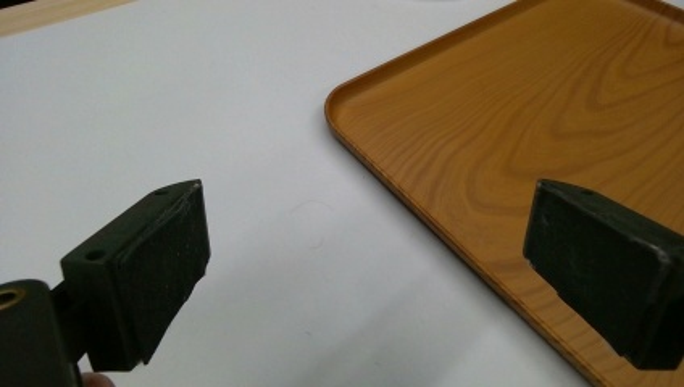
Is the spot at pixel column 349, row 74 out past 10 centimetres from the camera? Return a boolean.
true
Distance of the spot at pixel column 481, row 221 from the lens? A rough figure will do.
About 21 centimetres from the camera.
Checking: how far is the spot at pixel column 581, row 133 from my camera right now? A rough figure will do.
Around 26 centimetres.
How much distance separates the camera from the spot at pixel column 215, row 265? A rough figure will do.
Somewhere near 19 centimetres.
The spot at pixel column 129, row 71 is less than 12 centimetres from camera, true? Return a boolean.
false
